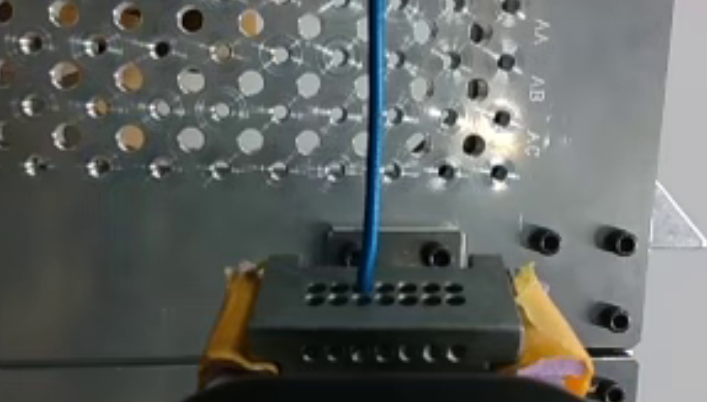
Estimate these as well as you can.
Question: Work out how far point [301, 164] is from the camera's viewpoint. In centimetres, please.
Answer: 26.1 centimetres

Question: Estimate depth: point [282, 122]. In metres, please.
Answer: 0.258 metres

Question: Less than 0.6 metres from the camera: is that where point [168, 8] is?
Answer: yes

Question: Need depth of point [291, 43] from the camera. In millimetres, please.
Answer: 253 millimetres

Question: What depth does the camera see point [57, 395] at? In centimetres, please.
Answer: 26.5 centimetres

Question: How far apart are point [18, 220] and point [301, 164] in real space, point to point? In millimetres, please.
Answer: 97 millimetres

